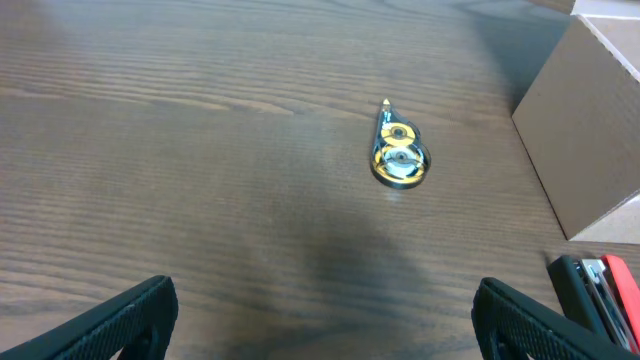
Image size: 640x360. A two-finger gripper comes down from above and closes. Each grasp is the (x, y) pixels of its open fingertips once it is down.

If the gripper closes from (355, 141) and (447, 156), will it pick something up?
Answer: Yes

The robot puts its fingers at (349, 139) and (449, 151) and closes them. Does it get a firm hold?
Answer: Yes

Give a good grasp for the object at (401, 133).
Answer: [[362, 135], [438, 150]]

